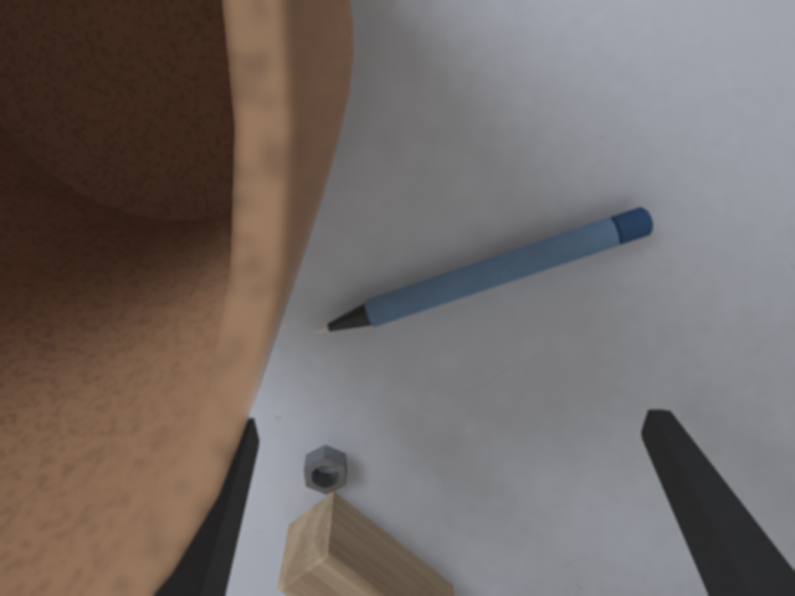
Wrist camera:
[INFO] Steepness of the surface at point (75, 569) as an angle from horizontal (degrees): 90°
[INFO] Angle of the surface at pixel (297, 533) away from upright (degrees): 0°
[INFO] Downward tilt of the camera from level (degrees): 66°
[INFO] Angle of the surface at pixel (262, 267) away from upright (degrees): 90°
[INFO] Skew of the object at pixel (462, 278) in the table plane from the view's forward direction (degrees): 74°
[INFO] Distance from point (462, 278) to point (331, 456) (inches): 3 inches
